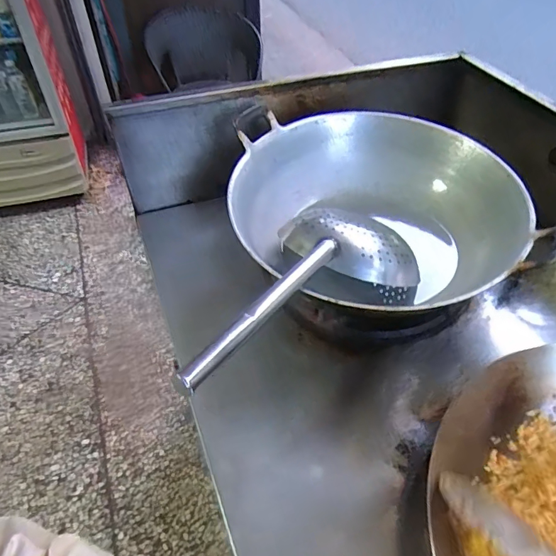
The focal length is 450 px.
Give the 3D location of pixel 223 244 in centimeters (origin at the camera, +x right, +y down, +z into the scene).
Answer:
(-9.0, -5.5, 75.5)

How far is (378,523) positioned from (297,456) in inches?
4.23

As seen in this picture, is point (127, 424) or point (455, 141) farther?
point (127, 424)

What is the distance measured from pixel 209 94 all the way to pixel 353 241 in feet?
1.049

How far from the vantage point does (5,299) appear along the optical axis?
1.558 meters

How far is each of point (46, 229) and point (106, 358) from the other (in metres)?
0.644

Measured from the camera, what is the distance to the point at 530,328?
0.597 m

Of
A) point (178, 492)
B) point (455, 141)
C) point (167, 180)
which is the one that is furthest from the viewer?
point (178, 492)

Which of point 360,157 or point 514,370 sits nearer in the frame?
point 514,370

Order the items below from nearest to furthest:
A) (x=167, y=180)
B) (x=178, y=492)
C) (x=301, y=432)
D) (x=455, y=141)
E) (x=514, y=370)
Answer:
(x=514, y=370)
(x=301, y=432)
(x=455, y=141)
(x=167, y=180)
(x=178, y=492)

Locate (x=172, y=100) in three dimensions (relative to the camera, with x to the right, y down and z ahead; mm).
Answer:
(-154, -258, 664)

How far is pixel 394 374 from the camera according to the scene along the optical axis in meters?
0.569

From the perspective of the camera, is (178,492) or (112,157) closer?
(178,492)

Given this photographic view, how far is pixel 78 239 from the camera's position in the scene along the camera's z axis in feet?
5.747

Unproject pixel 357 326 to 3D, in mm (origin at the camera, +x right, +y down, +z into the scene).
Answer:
(109, 66, 611)

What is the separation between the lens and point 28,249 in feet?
5.625

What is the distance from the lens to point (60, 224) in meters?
1.794

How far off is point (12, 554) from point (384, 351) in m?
0.440

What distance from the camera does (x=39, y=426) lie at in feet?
4.257

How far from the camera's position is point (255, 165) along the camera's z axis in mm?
679

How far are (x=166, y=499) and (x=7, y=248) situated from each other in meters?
1.119

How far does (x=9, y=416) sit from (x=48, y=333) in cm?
28.6

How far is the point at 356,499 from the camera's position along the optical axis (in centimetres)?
47.0
